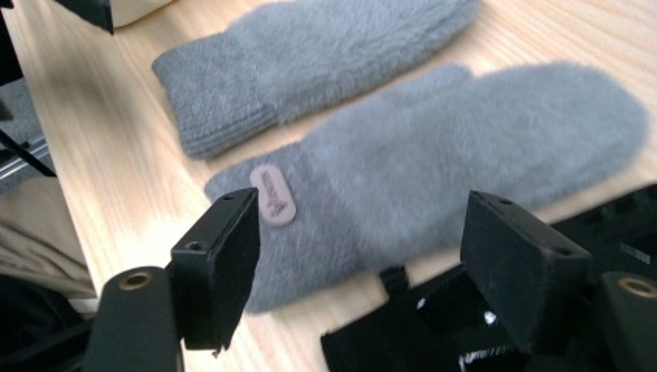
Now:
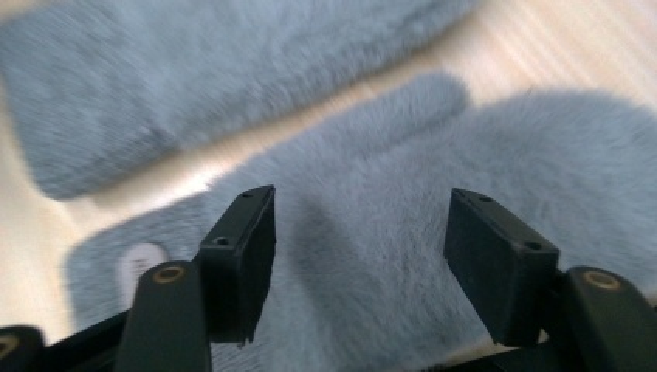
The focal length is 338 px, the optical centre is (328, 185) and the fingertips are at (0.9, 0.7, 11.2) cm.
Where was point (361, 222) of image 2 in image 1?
[406, 144]
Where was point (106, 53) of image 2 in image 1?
[231, 63]
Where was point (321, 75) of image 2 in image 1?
[373, 67]
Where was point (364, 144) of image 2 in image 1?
[408, 100]
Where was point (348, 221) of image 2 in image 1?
[396, 145]
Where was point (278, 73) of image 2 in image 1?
[346, 64]
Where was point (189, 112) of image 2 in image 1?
[288, 90]
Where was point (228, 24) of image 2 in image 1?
[313, 37]
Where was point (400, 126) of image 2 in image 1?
[430, 89]
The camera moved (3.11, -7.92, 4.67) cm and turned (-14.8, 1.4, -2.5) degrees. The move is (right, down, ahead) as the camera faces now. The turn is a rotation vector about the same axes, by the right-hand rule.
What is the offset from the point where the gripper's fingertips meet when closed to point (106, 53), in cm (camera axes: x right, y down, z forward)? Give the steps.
In image 1: (231, 63)
Lens distortion: small
Without the rotation = (231, 63) rotated by (14.8, -1.4, 2.5) degrees = (215, -55)
Parallax in x = 215 − 106 = 109 px
Pixels from centre = 215 − 328 = -113 px
Depth = (focal length × move right − pixels from centre × move ahead) ÷ parallax = (338 × 3.11 − (-113) × 4.67) ÷ 109 = (1051.18 − (-527.71)) ÷ 109 = 1578.89 ÷ 109 = 14.5 cm
Right of the camera = (x − centre x) × depth ÷ focal length = (106 − 328) × 14.5 ÷ 338 = -9.5 cm
Down from the camera = (y − centre y) × depth ÷ focal length = (53 − 185) × 14.5 ÷ 338 = -5.7 cm
From the fingertips = (right, down, depth) − fingertips = (-9.5, -5.7, 14.5) − (0.9, 0.7, 11.2) = (-10.4, -6.4, 3.3) cm
Between the fingers? no
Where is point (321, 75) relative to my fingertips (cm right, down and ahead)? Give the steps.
In image 1: (373, 67)
Lens distortion: small
Without the rotation = (373, 67) rotated by (14.8, -1.4, 2.5) degrees = (378, -40)
Parallax in y = -40 − 75 = -115 px
Pixels from centre = -40 − 185 = -225 px
Depth = (focal length × move down − pixels from centre × move ahead) ÷ parallax = (338 × (-7.92) − (-225) × 4.67) ÷ (-115) = (-2676.96 − (-1050.75)) ÷ (-115) = -1626.21 ÷ (-115) = 14.1 cm
Right of the camera = (x − centre x) × depth ÷ focal length = (321 − 328) × 14.1 ÷ 338 = -0.3 cm
Down from the camera = (y − centre y) × depth ÷ focal length = (75 − 185) × 14.1 ÷ 338 = -4.6 cm
From the fingertips = (right, down, depth) − fingertips = (-0.3, -4.6, 14.1) − (0.9, 0.7, 11.2) = (-1.2, -5.3, 2.9) cm
Between the fingers? no
